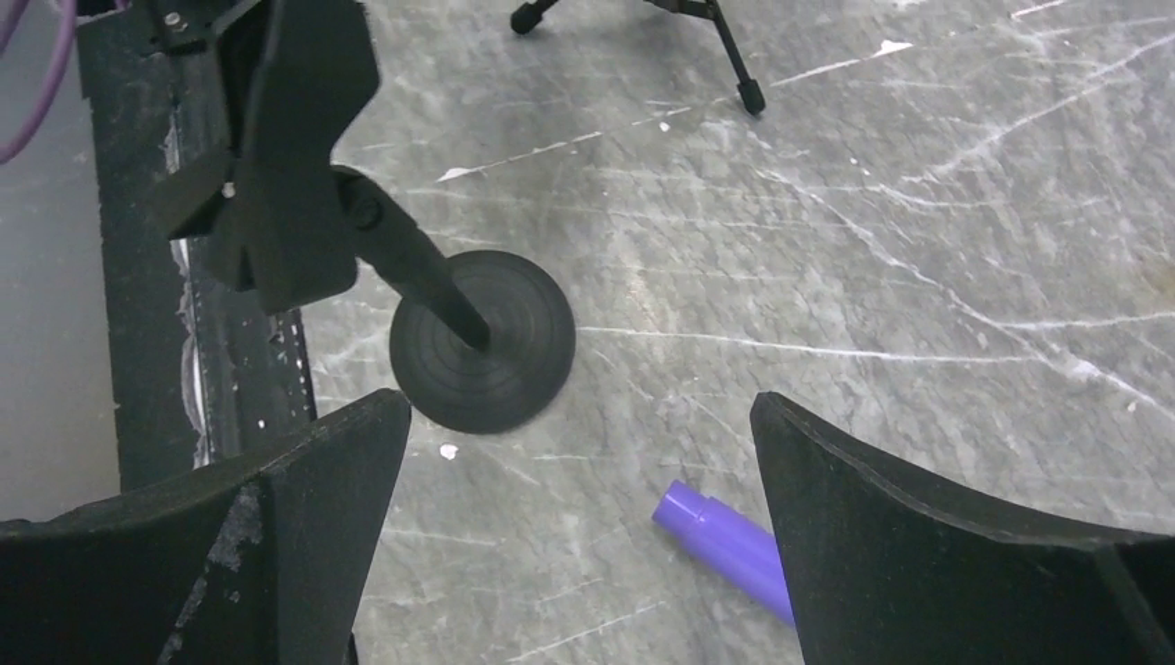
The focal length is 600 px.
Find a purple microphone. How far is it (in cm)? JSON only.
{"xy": [723, 539], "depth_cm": 30.0}
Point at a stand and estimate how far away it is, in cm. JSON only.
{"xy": [753, 100], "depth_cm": 38.2}
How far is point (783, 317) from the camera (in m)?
0.355
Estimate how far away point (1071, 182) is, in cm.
36.7
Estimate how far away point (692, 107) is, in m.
0.395
